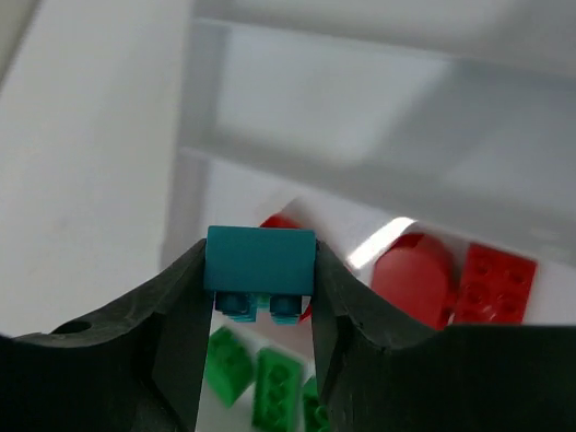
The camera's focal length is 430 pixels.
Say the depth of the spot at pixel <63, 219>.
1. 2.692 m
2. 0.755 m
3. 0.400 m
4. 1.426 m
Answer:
3
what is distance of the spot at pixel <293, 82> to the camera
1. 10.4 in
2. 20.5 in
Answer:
1
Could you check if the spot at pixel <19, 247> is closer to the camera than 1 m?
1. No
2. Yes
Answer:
2
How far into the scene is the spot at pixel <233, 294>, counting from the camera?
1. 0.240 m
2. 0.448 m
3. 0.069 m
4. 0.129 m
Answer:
4
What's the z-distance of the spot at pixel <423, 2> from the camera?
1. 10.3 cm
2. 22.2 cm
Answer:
2
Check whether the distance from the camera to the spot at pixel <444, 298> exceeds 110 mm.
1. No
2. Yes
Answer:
2
